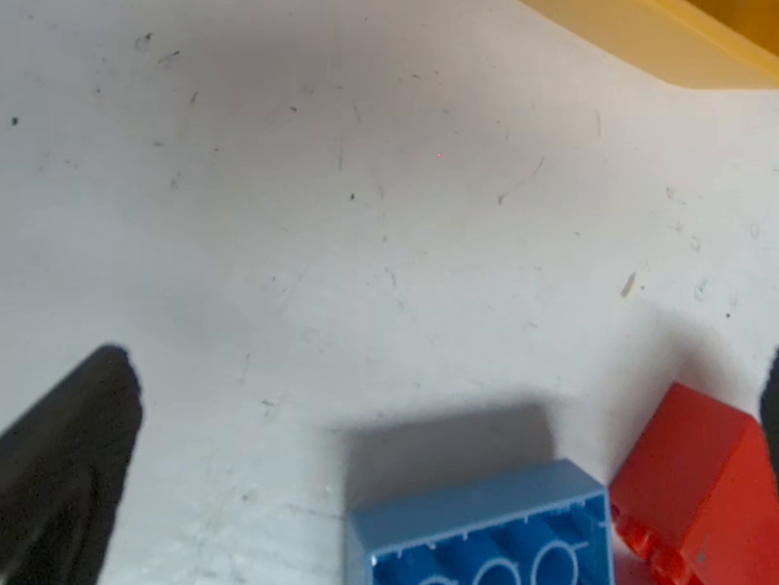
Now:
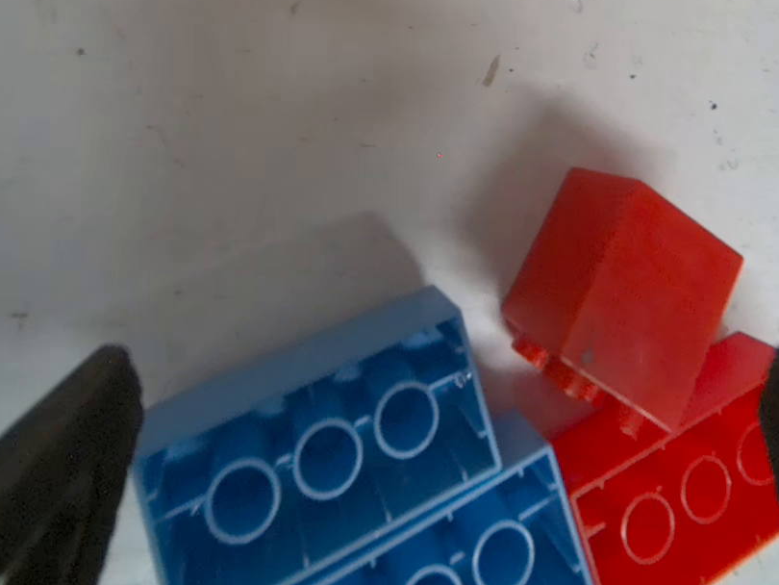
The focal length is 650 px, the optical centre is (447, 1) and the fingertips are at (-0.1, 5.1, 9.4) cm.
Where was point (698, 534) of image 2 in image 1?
out of view
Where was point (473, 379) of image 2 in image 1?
[607, 552]
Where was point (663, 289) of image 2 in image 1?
[758, 511]
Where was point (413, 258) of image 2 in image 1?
[549, 430]
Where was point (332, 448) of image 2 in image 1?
[497, 583]
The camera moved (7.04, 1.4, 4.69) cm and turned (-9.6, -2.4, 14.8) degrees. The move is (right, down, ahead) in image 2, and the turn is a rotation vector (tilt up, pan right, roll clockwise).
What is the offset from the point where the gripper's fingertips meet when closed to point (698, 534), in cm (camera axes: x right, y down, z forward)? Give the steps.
Same point in image 1: out of view, so can't triangulate
Depth ≈ 14.4 cm
Right of the camera ≈ 5.6 cm
Down from the camera ≈ 11.1 cm
Offset = (right, down, depth) − fingertips = (5.6, 11.1, 14.4) − (-0.1, 5.1, 9.4) = (5.7, 6.0, 5.0) cm
Between the fingers? no
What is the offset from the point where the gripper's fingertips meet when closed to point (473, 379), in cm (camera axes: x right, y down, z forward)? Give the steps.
Same point in image 1: (607, 552)
Lens distortion: small
Without the rotation = (607, 552) rotated by (9.6, 2.4, -14.8) degrees = (727, 340)
Disparity in x = 727 − 473 = 254 px
Pixels from centre = 727 − 447 = 280 px
Depth = (focal length × move right − pixels from centre × move ahead) / disparity = (650 × 7.04 − 280 × 4.69) / 254 = (4576 − 1313.2) / 254 = 3262.8 / 254 = 12.8 cm
Right of the camera ≈ 0.5 cm
Down from the camera ≈ 6.9 cm
Offset = (right, down, depth) − fingertips = (0.5, 6.9, 12.8) − (-0.1, 5.1, 9.4) = (0.6, 1.8, 3.4) cm
Between the fingers? no
